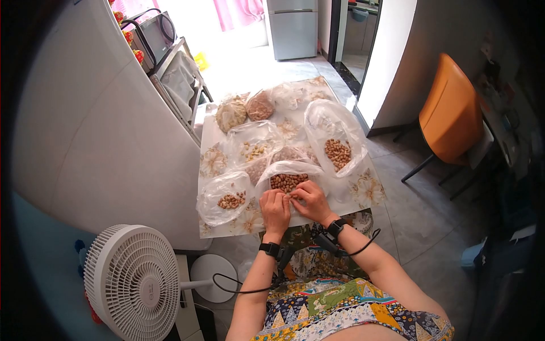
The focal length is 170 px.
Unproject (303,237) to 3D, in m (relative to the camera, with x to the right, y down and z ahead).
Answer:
(0.090, 0.236, 0.567)

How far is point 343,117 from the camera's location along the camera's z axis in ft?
1.790

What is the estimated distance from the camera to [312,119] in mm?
582

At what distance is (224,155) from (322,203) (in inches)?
14.84

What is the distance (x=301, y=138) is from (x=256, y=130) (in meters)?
0.172

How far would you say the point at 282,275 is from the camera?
486 millimetres

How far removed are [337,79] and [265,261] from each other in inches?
68.86

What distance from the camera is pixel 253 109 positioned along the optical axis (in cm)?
64.5

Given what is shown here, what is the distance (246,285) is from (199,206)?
0.255 meters

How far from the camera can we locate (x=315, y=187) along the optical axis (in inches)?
18.28

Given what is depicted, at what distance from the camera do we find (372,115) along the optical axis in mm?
1210

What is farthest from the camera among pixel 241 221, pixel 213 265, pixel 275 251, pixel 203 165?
pixel 213 265

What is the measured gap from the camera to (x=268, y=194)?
18.77 inches

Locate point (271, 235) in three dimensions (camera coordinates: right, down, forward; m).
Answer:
(-0.015, 0.177, 0.445)

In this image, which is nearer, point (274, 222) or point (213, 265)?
point (274, 222)

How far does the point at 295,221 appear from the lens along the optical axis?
484 millimetres

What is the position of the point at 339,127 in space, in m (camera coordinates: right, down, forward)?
(0.230, -0.158, 0.612)

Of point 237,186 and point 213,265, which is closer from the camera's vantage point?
point 237,186

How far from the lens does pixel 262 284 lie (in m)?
0.355

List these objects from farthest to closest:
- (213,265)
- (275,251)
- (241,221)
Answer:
(213,265)
(241,221)
(275,251)

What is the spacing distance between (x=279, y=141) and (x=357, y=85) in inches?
58.70

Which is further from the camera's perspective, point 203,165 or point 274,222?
point 203,165

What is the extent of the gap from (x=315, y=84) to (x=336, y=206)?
567mm
